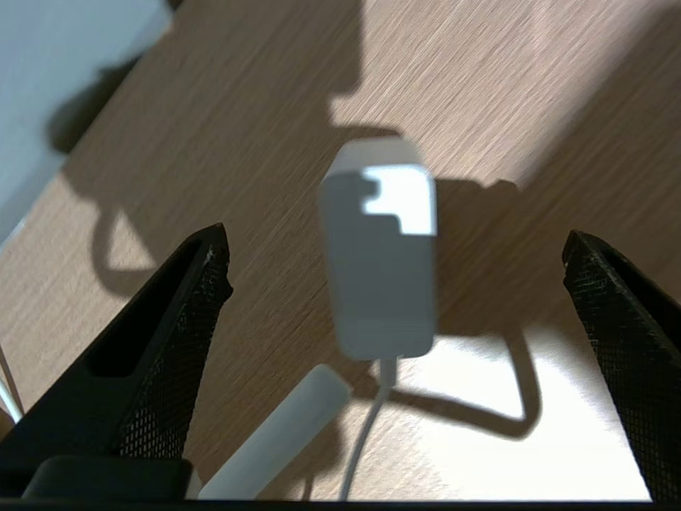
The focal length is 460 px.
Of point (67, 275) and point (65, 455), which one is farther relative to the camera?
point (67, 275)

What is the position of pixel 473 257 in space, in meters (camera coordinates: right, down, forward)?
(0.048, 0.001, 0.164)

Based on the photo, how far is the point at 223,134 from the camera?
179mm

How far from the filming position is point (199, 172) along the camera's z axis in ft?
0.60

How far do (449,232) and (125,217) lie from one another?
5.34 inches

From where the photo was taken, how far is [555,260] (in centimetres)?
16.5

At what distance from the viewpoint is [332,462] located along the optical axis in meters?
0.20

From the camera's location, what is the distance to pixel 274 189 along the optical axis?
0.581ft

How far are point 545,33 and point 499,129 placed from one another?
1.35 inches

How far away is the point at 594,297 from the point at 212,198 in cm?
14.0

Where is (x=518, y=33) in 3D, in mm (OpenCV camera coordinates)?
(60, -75, 151)

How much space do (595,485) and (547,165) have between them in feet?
0.42

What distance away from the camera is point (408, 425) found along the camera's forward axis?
0.19m

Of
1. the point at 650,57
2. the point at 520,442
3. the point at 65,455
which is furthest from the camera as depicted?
the point at 520,442

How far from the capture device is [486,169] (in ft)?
0.52

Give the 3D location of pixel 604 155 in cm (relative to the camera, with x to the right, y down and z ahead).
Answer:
(8.9, -3.4, 15.0)

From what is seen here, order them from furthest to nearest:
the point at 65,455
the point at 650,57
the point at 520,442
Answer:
1. the point at 520,442
2. the point at 650,57
3. the point at 65,455

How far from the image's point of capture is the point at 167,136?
186 mm

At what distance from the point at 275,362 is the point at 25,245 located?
0.13 m

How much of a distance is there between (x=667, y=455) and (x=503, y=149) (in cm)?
10.6

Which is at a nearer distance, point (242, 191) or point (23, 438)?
point (23, 438)

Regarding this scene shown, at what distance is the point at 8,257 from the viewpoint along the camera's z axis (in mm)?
215

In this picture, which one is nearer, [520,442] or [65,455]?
[65,455]
